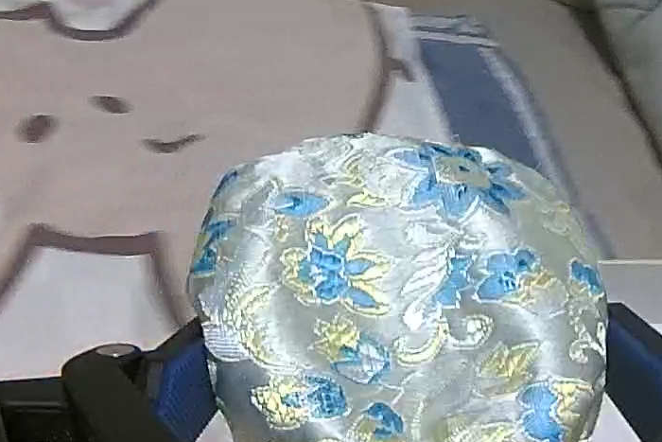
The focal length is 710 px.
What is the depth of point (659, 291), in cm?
37.4
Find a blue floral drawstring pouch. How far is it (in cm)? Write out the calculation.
Position in the image: (402, 304)
Edge pixels: (202, 322), (605, 322)
Size in pixels = 605 - 202 = 403 px
True size ≈ 7.4 cm
Distance from the camera = focal length · true size / size in pixels = 710 · 7.4 / 403 = 13.0 cm
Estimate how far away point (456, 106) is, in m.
0.490
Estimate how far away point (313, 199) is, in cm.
13.7
